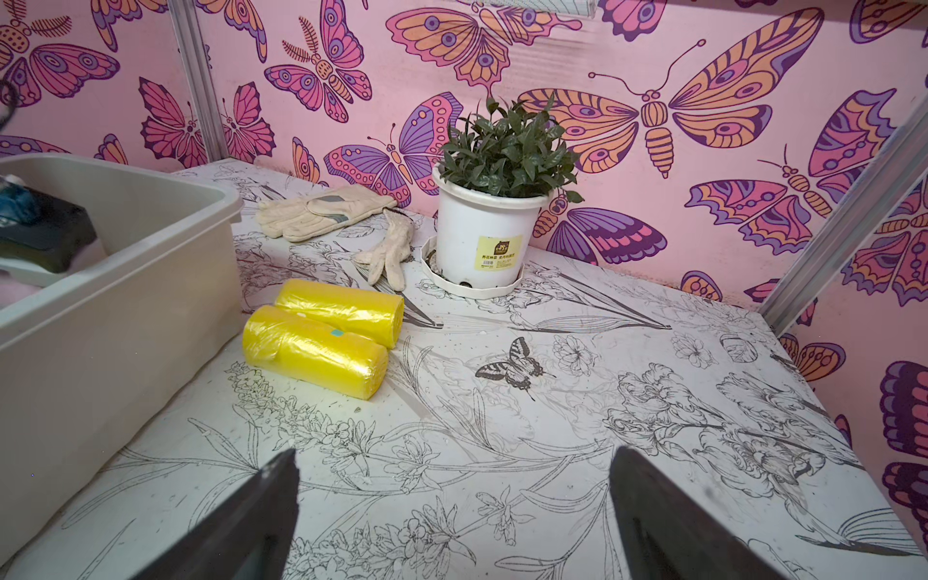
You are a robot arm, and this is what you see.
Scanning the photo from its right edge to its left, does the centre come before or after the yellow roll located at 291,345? Before
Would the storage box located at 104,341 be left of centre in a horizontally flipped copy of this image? No
